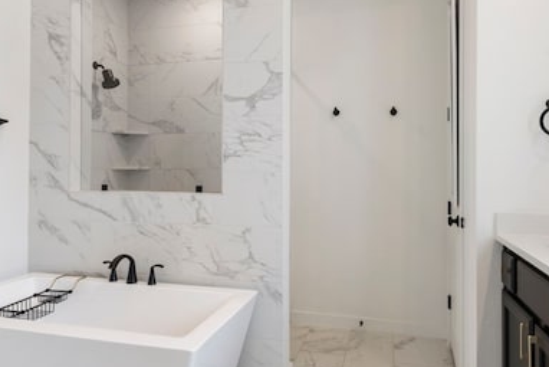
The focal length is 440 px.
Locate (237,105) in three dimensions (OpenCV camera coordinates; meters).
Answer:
(-0.21, -0.43, 2.43)

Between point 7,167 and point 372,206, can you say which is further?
point 372,206

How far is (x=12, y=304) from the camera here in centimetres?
230

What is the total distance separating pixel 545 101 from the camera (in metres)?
1.96

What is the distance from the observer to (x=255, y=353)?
239 centimetres

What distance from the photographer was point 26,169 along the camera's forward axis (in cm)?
276

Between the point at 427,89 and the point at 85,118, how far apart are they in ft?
7.78

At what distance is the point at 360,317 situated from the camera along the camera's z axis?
10.9 ft

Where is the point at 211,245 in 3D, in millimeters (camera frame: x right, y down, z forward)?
(-358, 352, 2469)

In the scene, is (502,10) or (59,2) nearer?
(502,10)

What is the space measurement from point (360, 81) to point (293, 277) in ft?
5.22

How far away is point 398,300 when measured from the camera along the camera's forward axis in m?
3.25

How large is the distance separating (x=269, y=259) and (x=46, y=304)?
1.27 metres

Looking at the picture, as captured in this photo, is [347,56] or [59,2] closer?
[59,2]

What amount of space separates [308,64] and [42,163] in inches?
79.6

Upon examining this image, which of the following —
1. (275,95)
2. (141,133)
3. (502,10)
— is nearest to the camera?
(502,10)

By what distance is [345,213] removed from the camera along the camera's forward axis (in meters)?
3.34

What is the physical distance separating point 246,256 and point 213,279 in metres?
0.24

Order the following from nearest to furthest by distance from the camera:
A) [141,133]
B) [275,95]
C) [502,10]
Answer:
[502,10] < [275,95] < [141,133]

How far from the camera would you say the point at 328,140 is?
3362 mm

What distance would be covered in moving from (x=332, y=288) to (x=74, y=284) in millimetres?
1854

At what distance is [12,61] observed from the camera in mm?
2647

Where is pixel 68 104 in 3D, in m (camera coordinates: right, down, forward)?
(-1.31, -0.50, 2.72)
